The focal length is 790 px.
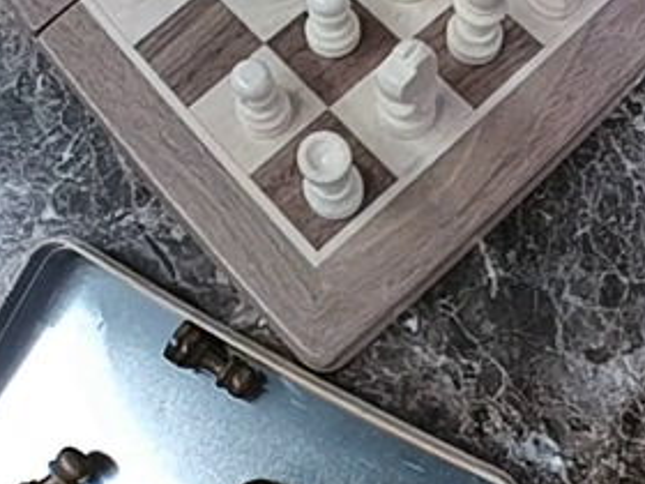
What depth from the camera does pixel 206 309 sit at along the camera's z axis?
0.802 ft

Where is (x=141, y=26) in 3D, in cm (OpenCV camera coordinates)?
(-5.8, -6.8, 24.1)

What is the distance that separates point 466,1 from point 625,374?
0.121m

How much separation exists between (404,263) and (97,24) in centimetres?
12.5

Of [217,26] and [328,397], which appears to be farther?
[217,26]

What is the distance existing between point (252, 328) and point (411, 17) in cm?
10.7

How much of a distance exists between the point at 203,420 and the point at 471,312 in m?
0.087

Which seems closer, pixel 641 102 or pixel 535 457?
pixel 535 457

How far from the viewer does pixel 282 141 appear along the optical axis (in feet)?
0.746

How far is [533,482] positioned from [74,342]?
5.79 inches

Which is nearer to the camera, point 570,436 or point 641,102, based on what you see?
point 570,436

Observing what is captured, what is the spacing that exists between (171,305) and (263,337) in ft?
0.099

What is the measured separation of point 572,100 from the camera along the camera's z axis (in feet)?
0.728

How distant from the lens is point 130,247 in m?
0.252

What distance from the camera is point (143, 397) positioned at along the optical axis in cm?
23.8

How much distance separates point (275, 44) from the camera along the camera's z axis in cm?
23.5

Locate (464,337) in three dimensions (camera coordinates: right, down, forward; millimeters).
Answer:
(42, 29, 234)

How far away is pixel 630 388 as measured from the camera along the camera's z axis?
225 mm

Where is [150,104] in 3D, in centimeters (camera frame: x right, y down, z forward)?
(-5.3, -4.1, 23.5)

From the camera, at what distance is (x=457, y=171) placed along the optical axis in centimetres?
22.0

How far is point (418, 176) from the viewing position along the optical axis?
221 mm
